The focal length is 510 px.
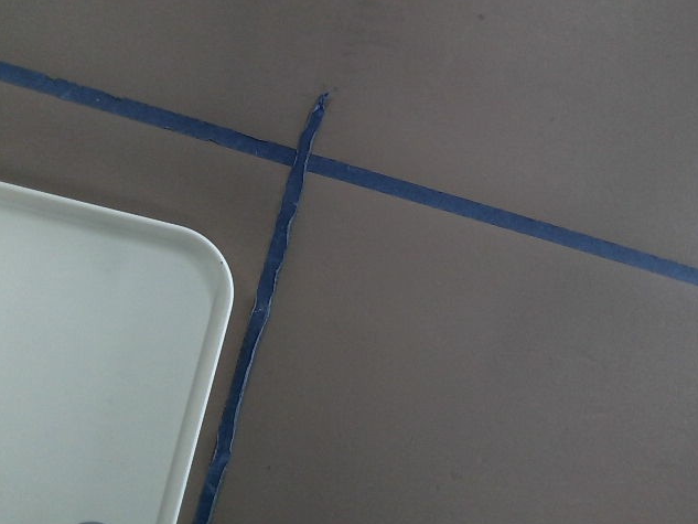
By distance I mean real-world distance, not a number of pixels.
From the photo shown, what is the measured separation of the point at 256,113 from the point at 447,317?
0.506 ft

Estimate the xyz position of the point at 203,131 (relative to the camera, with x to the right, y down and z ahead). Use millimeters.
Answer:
(-78, -69, 275)

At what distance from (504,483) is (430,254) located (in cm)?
13.8

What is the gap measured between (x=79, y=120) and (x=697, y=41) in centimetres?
36.5

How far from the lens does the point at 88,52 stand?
268 mm

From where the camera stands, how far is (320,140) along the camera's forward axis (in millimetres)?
283

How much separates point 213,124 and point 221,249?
0.067 meters

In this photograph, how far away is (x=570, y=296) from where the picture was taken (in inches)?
11.82

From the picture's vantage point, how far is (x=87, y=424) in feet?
0.853

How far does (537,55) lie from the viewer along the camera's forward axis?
0.301 m

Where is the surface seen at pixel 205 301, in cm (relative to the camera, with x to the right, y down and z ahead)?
(-7.5, 2.1, 26.9)

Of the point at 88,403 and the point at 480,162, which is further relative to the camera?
the point at 480,162

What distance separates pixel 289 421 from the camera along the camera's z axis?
0.907 feet

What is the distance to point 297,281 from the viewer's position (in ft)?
0.916

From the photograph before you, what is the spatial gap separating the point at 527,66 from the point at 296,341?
20.7 cm

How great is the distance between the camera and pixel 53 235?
0.261 metres

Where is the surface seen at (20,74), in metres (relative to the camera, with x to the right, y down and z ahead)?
(-0.169, -0.096, 0.263)

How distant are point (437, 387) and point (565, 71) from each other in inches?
7.88

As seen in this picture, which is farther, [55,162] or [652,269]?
[652,269]

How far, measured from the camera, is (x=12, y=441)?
0.255m

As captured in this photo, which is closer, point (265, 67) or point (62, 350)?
point (62, 350)
